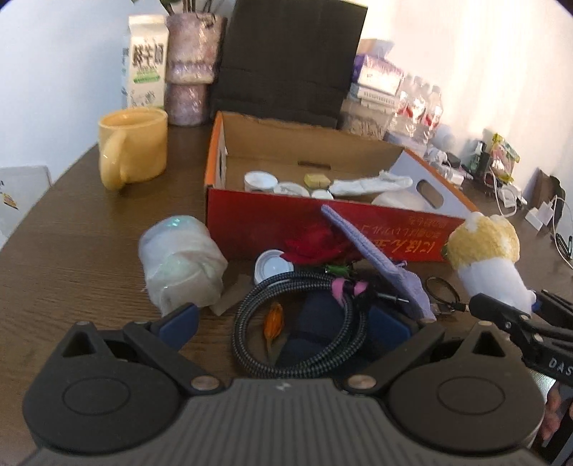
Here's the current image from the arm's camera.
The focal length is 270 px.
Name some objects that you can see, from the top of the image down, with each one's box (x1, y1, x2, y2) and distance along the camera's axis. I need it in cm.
white milk carton: [122, 15, 169, 108]; 33.2 cm
clear plastic bottle: [388, 73, 414, 131]; 56.9 cm
clear plastic bottle: [400, 76, 426, 137]; 57.8 cm
clear plastic bottle: [419, 85, 443, 144]; 60.2 cm
yellow mug: [99, 108, 167, 190]; 26.3 cm
red cardboard box: [204, 112, 477, 261]; 20.9 cm
white cloth: [329, 170, 413, 196]; 33.7 cm
white round lid: [244, 171, 278, 190]; 32.6 cm
white round lid: [311, 189, 334, 200]; 33.6 cm
purple cloth strip: [321, 204, 435, 320]; 13.3 cm
white plastic bag bundle: [139, 215, 227, 316]; 15.0 cm
red fabric flower: [281, 223, 362, 265]; 18.9 cm
white round lid: [254, 249, 294, 285]; 21.2 cm
coiled black cable: [231, 271, 368, 378]; 14.8 cm
orange dried flower: [264, 302, 284, 351]; 18.3 cm

